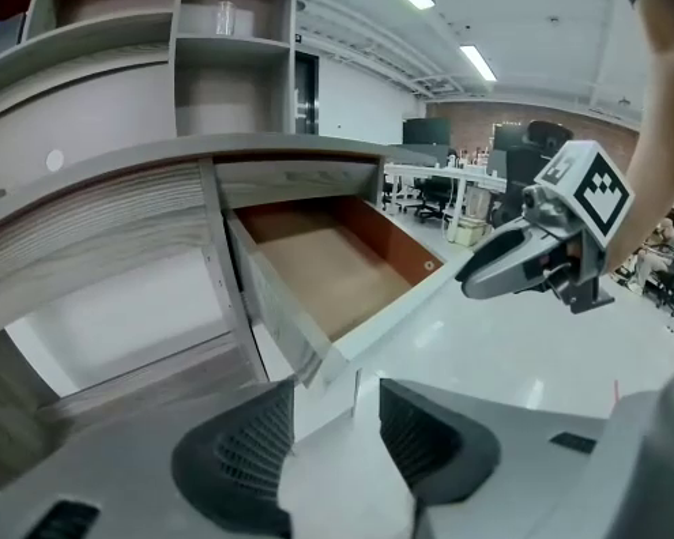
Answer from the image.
- How far off is the surface at (464, 241) from whoever took this picture?
- 199.1 centimeters
- How far off is the surface at (424, 193) from whoever took this picture?
- 278.2 centimeters
- How far off is the surface at (515, 240) from whoever took this picture?
- 19.0 centimeters
- How far off is the surface at (251, 134) from whoever took this picture?
- 11.7 centimeters
- How far off is the surface at (195, 395) from whoever took this picture?
- 36.8 centimeters
- How far off is the surface at (448, 238) from whoever took this picture?
- 212.6 centimeters
- So how far away from us is the surface at (204, 183) in this picture?
- 14.2 centimeters
